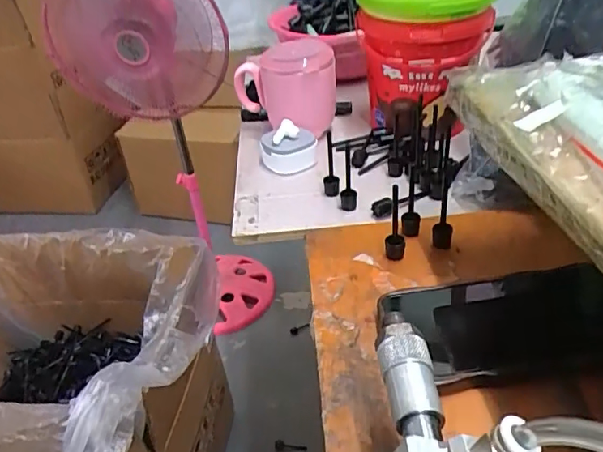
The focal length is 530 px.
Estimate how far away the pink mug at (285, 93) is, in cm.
58.5
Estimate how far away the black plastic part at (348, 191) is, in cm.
48.0
